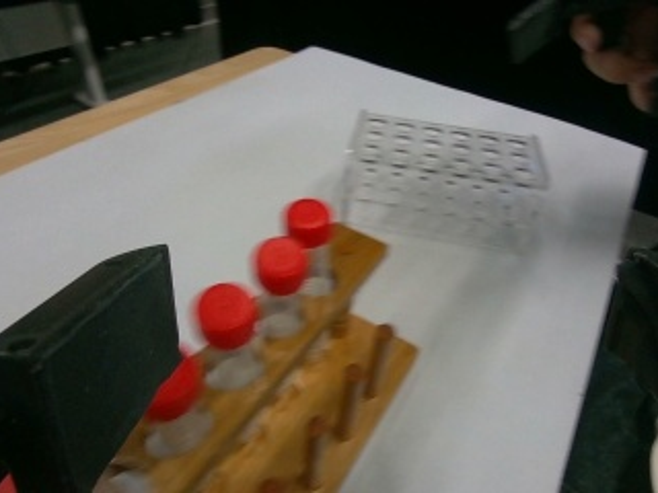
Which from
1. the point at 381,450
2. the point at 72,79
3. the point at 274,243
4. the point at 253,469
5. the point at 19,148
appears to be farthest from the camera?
the point at 72,79

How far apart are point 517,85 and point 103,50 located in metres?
2.006

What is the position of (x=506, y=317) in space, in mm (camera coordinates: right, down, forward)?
(130, 52, 320)

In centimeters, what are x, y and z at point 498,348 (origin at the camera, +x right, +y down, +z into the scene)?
(11.6, 7.0, 29.9)

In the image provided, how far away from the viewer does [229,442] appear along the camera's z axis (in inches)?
6.57

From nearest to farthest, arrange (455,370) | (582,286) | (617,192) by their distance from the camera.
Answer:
(455,370) → (582,286) → (617,192)

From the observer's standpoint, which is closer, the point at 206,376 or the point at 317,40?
the point at 206,376

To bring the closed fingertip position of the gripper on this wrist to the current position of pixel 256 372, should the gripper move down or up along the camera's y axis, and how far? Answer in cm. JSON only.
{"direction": "down", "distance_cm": 4.2}

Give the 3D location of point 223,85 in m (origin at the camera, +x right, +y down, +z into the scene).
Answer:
(-0.139, -0.213, 0.596)

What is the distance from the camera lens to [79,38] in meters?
1.642

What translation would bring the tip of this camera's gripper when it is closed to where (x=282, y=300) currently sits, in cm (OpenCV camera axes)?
(-3.2, 1.3, 5.8)

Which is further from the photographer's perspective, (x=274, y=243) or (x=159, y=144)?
(x=159, y=144)

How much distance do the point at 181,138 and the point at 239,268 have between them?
0.702 feet

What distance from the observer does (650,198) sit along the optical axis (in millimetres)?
1196

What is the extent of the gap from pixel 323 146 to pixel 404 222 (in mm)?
159

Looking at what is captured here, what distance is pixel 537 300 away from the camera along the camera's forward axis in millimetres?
333

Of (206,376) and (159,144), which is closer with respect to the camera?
(206,376)

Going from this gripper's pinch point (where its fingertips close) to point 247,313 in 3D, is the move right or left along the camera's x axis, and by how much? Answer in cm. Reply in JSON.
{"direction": "left", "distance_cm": 4.1}

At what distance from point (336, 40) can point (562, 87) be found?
2.222 ft

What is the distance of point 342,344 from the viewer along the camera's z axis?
0.279 metres

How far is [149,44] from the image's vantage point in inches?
94.22

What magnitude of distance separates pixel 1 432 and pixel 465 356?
27.5 cm

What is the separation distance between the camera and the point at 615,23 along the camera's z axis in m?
0.267

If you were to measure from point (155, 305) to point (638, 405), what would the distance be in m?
0.367

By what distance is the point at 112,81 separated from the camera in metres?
2.041

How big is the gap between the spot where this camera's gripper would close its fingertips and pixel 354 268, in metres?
0.117

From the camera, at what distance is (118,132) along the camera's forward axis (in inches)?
19.32
